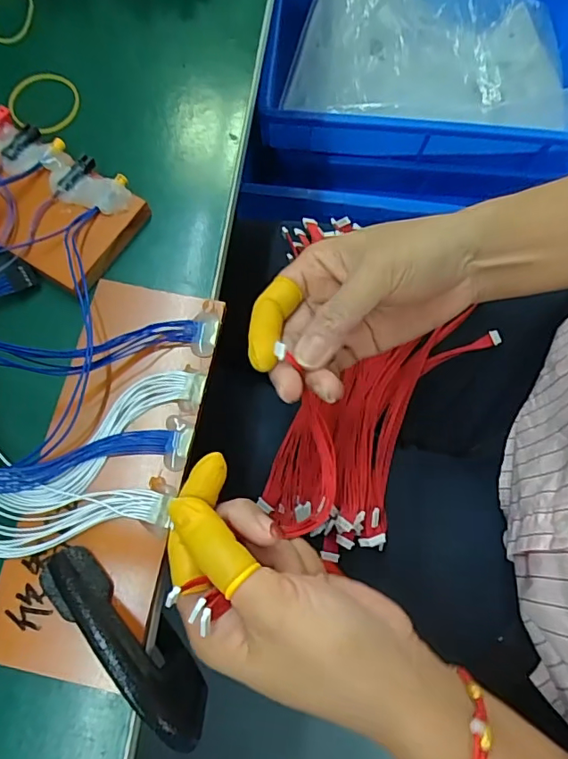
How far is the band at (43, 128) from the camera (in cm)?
34.9
